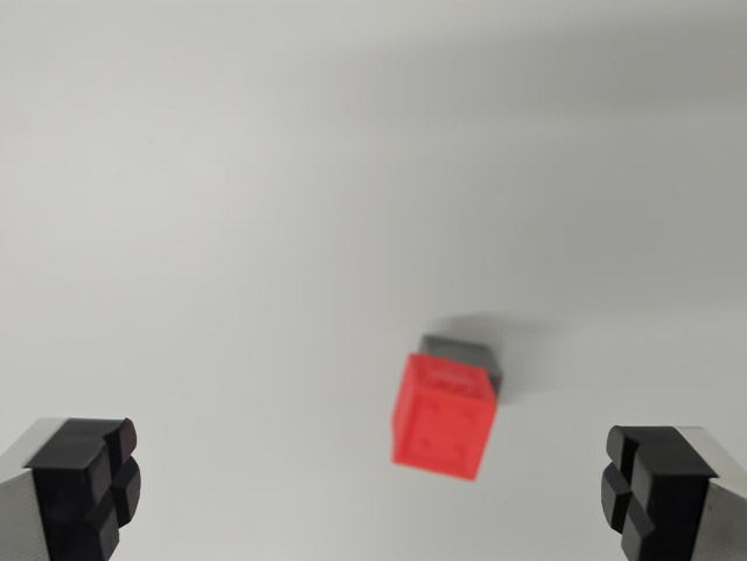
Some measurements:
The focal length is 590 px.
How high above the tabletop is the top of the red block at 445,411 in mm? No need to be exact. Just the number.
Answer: 105
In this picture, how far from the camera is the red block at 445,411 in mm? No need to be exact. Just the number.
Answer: 363
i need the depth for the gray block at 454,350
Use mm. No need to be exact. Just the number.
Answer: 449
